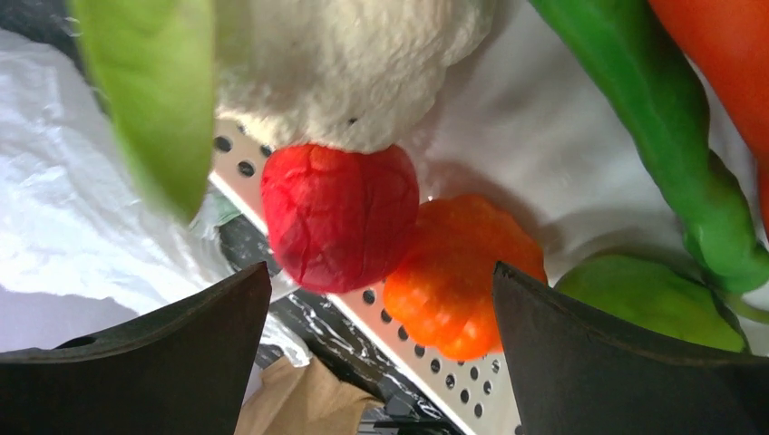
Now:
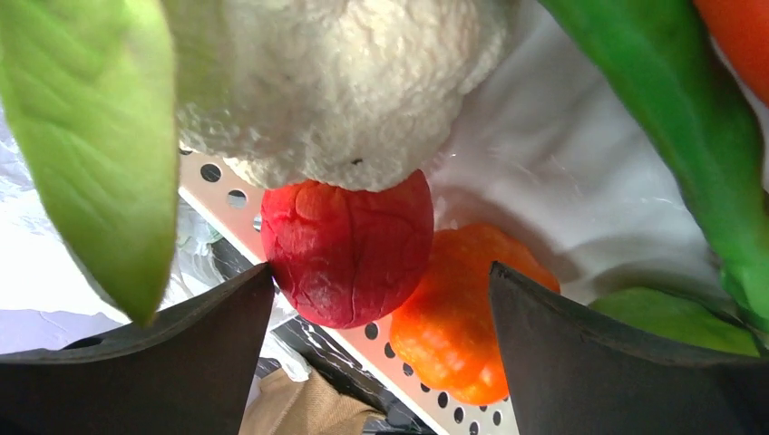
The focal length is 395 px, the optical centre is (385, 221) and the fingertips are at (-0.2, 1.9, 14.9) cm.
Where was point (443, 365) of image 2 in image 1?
[432, 320]
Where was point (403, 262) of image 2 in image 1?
[392, 226]
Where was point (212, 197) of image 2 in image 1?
[227, 168]
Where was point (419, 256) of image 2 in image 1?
[406, 219]
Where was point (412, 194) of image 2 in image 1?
[402, 160]
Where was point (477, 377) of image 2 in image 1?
[462, 330]
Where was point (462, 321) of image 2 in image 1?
[449, 278]
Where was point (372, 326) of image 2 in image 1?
[369, 292]
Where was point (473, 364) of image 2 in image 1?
[458, 318]
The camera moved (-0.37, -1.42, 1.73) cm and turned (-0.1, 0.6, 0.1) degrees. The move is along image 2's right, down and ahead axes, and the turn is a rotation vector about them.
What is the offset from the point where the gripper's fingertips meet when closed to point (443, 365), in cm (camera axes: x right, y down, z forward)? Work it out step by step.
In image 1: (432, 320)
Lens distortion: small
With the camera's turn undone = (432, 320) rotated by (0.1, -0.6, -0.1) degrees = (428, 319)
Disparity in y = 319 - 365 = -46 px
Pixels from centre = 319 - 221 = 98 px
Depth = (focal length * move down - pixels from centre * move ahead) / disparity = (395 * (-1.42) - 98 * 1.73) / (-46) = (-560.9 - 169.54) / (-46) = -730.44 / (-46) = 15.9 cm
Right of the camera = (x - centre x) * depth / focal length = (443 - 385) * 15.9 / 395 = 2.3 cm
Down from the camera = (y - centre y) * depth / focal length = (365 - 221) * 15.9 / 395 = 5.8 cm
From the fingertips = (right, down, depth) - fingertips = (2.3, 5.8, 15.9) - (-0.2, 1.9, 14.9) = (2.5, 3.9, 1.0) cm
If I closed now, would that point be between the fingertips? no
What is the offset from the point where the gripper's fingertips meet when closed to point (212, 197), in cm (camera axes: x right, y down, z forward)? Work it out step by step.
In image 1: (227, 168)
Lens distortion: small
With the camera's turn undone = (227, 168) rotated by (0.1, -0.6, -0.1) degrees = (222, 167)
Disparity in y = 167 - 197 = -30 px
Pixels from centre = 167 - 221 = -54 px
Depth = (focal length * move down - pixels from centre * move ahead) / disparity = (395 * (-1.42) - (-54) * 1.73) / (-30) = (-560.9 - (-93.42)) / (-30) = -467.48 / (-30) = 15.6 cm
Right of the camera = (x - centre x) * depth / focal length = (212 - 385) * 15.6 / 395 = -6.8 cm
Down from the camera = (y - centre y) * depth / focal length = (197 - 221) * 15.6 / 395 = -0.9 cm
From the fingertips = (right, down, depth) - fingertips = (-6.8, -0.9, 15.6) - (-0.2, 1.9, 14.9) = (-6.6, -2.8, 0.7) cm
If I closed now, would that point be between the fingertips? no
